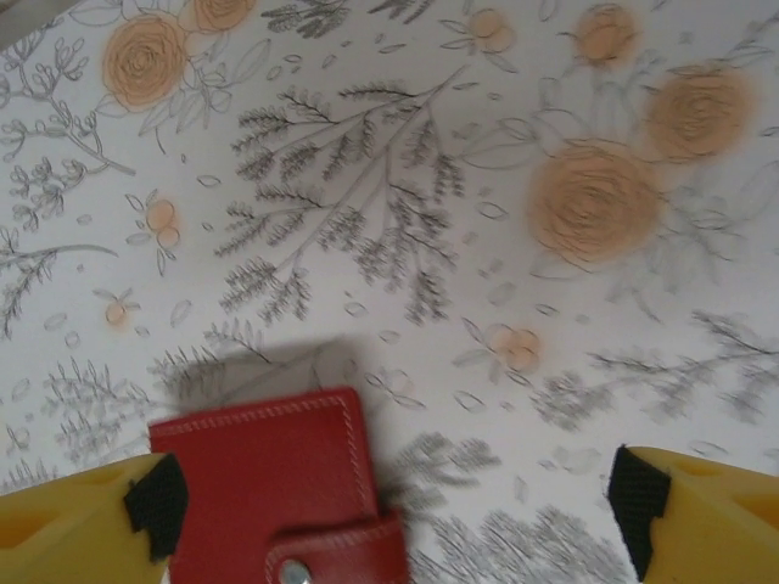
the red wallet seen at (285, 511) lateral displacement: left 3.4 cm
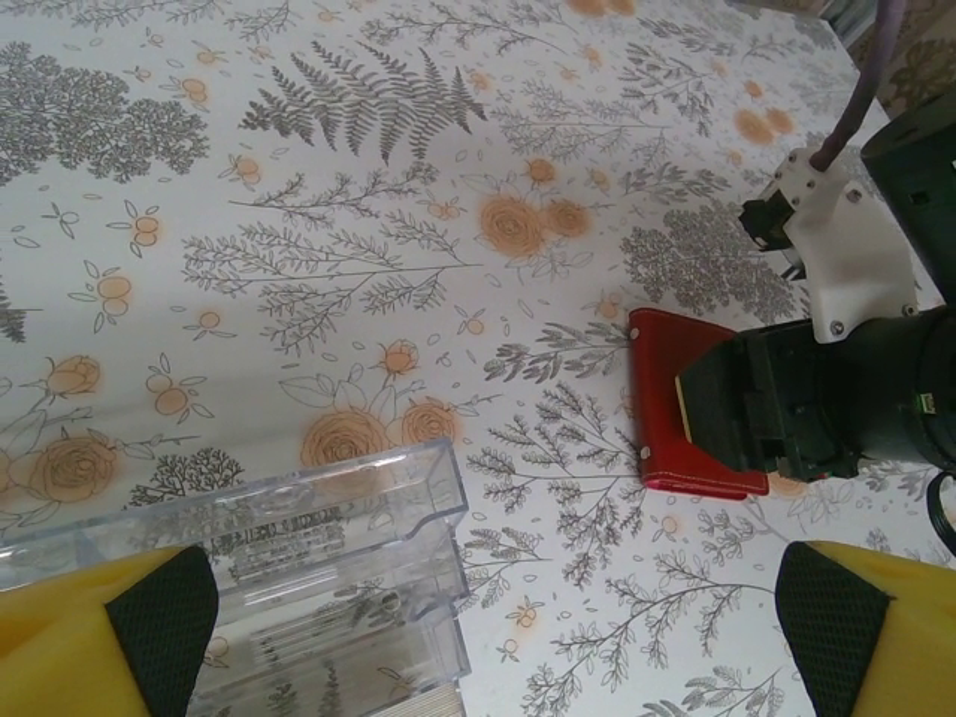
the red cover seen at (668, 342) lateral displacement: right 10.7 cm
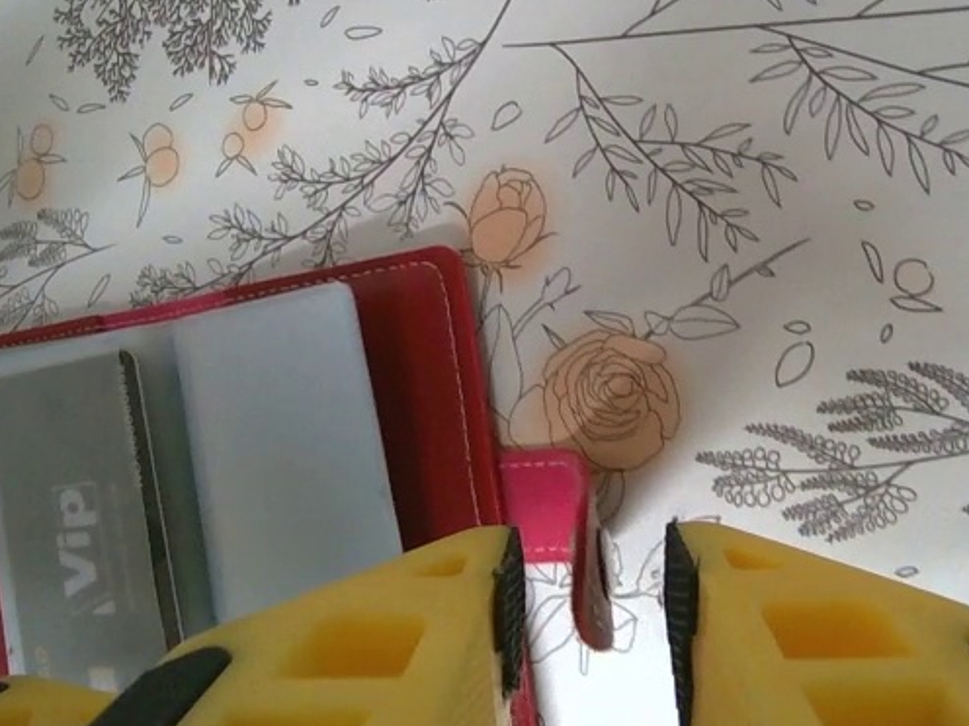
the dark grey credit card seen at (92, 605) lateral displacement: left 11.5 cm
